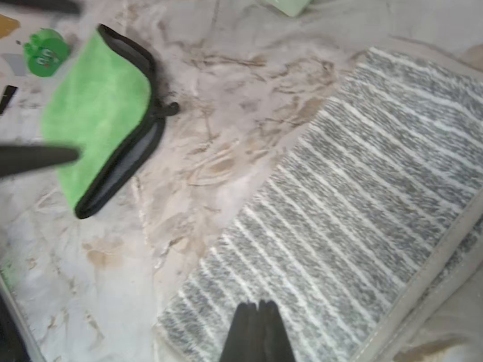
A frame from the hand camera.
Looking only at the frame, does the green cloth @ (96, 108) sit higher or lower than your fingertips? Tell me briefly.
The green cloth @ (96, 108) is higher in the frame.
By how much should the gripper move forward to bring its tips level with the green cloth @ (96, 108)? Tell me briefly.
Approx. 26.1 centimetres.
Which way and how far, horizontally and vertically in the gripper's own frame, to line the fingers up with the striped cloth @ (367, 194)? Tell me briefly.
Move the gripper 7.3 centimetres right and 3.1 centimetres down.
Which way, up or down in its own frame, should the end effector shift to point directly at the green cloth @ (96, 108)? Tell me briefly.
Shift down.
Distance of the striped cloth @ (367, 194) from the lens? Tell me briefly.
The depth is 20.5 centimetres.
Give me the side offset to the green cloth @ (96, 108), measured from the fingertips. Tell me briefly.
Roughly 18.8 centimetres left for the green cloth @ (96, 108).
